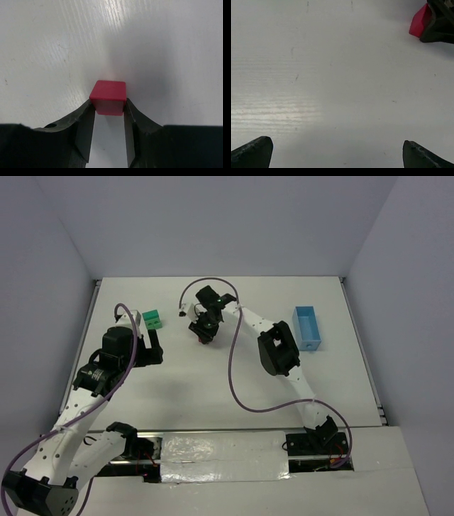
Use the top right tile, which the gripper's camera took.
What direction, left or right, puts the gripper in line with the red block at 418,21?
right
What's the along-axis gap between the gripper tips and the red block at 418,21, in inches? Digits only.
9.3
